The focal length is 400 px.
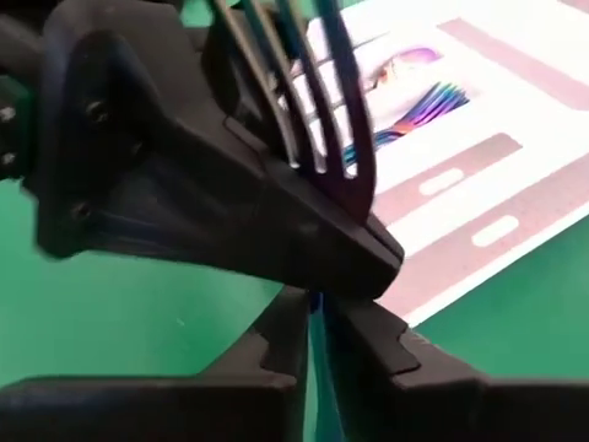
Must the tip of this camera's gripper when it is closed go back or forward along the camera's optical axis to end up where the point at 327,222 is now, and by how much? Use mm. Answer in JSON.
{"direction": "back", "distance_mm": 25}

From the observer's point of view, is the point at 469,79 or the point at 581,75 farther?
the point at 581,75

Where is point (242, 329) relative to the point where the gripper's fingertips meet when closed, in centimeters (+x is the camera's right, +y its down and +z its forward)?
(-4.1, 5.4, 15.6)

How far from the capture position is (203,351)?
25.6cm

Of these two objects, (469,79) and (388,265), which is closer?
(388,265)

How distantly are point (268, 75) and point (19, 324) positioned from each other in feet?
0.915

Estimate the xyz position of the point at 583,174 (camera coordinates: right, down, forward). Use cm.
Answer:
(23.5, -3.7, 33.1)

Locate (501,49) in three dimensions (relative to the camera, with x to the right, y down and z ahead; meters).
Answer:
(0.229, -0.190, 0.449)

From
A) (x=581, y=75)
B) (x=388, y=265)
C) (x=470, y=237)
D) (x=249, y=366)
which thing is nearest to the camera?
(x=249, y=366)

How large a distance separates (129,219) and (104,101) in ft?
0.093

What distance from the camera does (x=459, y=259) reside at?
0.289m

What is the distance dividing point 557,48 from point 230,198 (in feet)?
1.552

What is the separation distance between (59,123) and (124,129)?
0.013 m

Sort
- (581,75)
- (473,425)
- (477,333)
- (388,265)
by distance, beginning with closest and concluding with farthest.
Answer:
(473,425), (388,265), (477,333), (581,75)

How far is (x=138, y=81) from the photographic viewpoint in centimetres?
7.2

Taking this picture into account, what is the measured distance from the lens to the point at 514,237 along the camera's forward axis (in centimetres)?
29.8

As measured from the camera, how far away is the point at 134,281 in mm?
290

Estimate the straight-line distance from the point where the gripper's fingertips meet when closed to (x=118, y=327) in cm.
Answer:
21.1

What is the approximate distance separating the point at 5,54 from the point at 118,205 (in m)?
0.037

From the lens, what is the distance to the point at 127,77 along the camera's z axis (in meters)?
0.073

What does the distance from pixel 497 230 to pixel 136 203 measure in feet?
0.928

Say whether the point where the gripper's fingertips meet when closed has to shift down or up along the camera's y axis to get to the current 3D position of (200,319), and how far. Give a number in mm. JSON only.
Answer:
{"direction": "down", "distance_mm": 49}

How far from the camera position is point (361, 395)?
0.233 ft

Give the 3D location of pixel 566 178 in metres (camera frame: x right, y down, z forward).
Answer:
(0.219, -0.034, 0.329)

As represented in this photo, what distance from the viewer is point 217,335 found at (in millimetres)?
263

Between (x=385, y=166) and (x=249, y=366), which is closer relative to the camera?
(x=249, y=366)

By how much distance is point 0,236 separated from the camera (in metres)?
0.320
